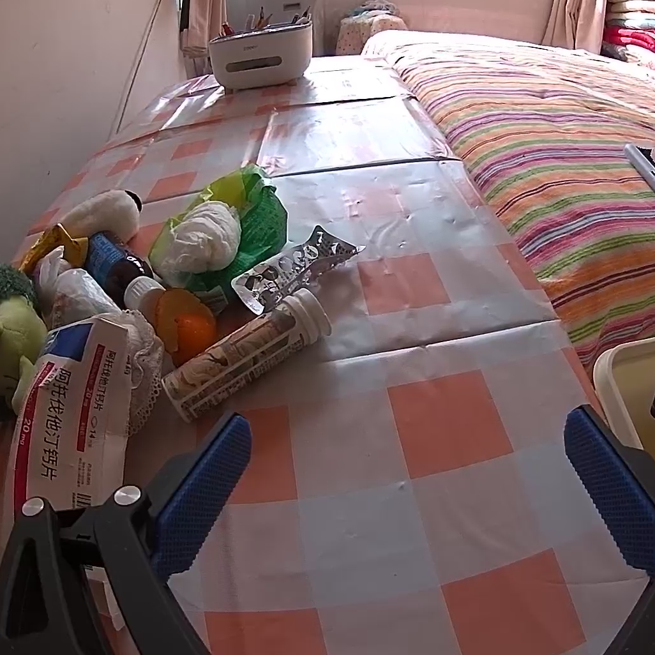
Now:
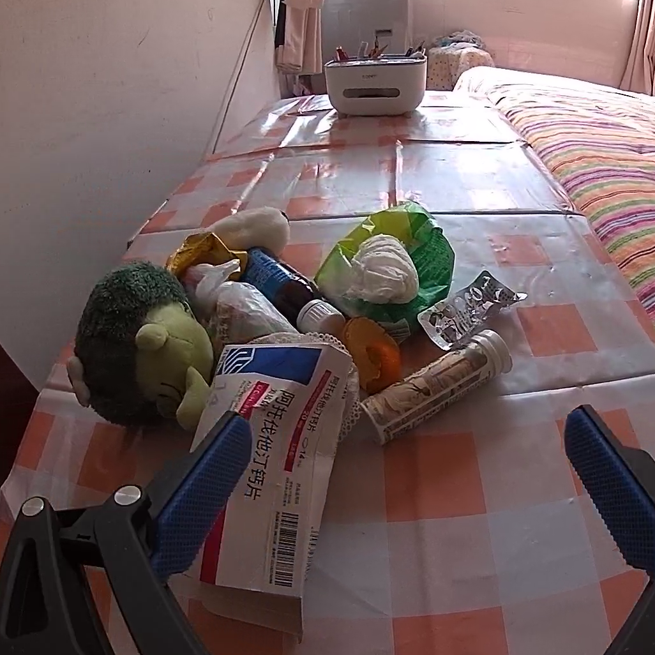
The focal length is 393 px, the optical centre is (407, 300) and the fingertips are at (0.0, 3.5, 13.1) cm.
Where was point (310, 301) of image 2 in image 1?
[135, 279]
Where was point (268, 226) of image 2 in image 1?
[112, 210]
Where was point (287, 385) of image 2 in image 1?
[64, 362]
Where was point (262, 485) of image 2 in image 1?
[56, 465]
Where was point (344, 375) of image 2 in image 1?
[124, 350]
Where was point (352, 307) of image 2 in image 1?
[175, 280]
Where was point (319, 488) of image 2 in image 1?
[112, 468]
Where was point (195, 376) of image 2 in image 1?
[26, 365]
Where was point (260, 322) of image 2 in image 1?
[85, 306]
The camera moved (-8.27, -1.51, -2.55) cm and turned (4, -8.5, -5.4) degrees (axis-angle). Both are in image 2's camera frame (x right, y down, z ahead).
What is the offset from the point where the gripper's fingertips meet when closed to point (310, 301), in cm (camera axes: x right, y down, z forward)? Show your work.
Match in image 1: (135, 279)
Lens distortion: too large to triangulate
Depth: about 28.4 cm
Right of the camera: about -7.2 cm
Down from the camera: about 0.1 cm
Offset = (right, down, depth) - fingertips = (-7.2, 0.1, 28.4) - (0.0, 3.5, 13.1) = (-7.2, -3.4, 15.3) cm
Between the fingers? no
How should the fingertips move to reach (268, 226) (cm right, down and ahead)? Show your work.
Match in image 1: (112, 210)
Lens distortion: too large to triangulate
Depth: about 32.8 cm
Right of the camera: about -12.3 cm
Down from the camera: about -6.5 cm
Offset = (right, down, depth) - fingertips = (-12.3, -6.5, 32.8) - (0.0, 3.5, 13.1) = (-12.3, -10.0, 19.7) cm
Between the fingers? no
